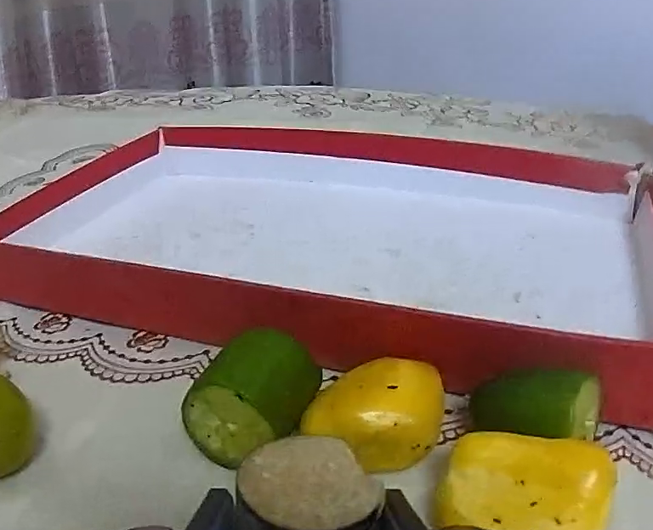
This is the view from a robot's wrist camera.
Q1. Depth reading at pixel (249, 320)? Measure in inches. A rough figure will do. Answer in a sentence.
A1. The range from the camera to pixel (249, 320) is 9in.

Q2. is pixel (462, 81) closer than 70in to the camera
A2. Yes

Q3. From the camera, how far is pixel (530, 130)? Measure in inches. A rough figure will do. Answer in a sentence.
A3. Measured from the camera, pixel (530, 130) is 21in away.

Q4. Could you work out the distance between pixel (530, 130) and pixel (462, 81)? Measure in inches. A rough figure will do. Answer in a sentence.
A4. The segment joining pixel (530, 130) and pixel (462, 81) has a length of 30in.

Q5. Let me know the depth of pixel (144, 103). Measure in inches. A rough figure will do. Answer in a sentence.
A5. In this image, the depth of pixel (144, 103) is roughly 26in.

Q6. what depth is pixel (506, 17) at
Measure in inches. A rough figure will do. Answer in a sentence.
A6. The range from the camera to pixel (506, 17) is 45in.

